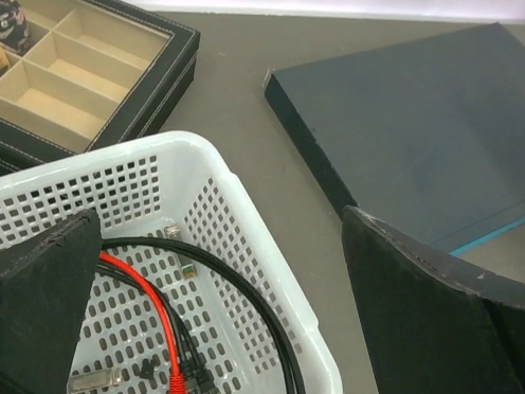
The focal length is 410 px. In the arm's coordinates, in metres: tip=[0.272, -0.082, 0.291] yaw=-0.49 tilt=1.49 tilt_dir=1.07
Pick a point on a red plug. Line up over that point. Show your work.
Red plug: at (177, 386)
Where the gripper would land: (175, 352)
Error right in the image ≈ 0.003 m
Error up in the image ≈ -0.025 m
Image right, in the arm's axes = (cos(yaw), sin(yaw)) = (cos(-0.49), sin(-0.49)) = (0.882, -0.471)
Image up, in the arm's axes = (-sin(yaw), cos(yaw)) = (0.471, 0.882)
Move = error right × image right + error up × image up = 0.003 × (0.882, -0.471) + (-0.025) × (0.471, 0.882) = (-0.009, -0.023) m
Goal = tip + move = (0.272, -0.082) + (-0.009, -0.023) = (0.263, -0.105) m
Distance to move = √((-0.009)² + (-0.023)²) = 0.025 m
Already lined up (within 0.02 m)? 0.025 ≥ 0.02, so no
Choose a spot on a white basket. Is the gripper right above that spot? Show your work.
White basket: at (146, 184)
Where the gripper would land: (175, 352)
Error right in the image ≈ -0.039 m
Error up in the image ≈ 0.135 m
Image right, in the arm's axes = (cos(yaw), sin(yaw)) = (cos(-0.49), sin(-0.49)) = (0.882, -0.471)
Image up, in the arm's axes = (-sin(yaw), cos(yaw)) = (0.471, 0.882)
Move = error right × image right + error up × image up = -0.039 × (0.882, -0.471) + 0.135 × (0.471, 0.882) = (0.029, 0.137) m
Goal = tip + move = (0.272, -0.082) + (0.029, 0.137) = (0.301, 0.055) m
Distance to move = √(0.029² + 0.137²) = 0.140 m
Lined up (within 0.02 m)? 0.140 ≥ 0.02, so no
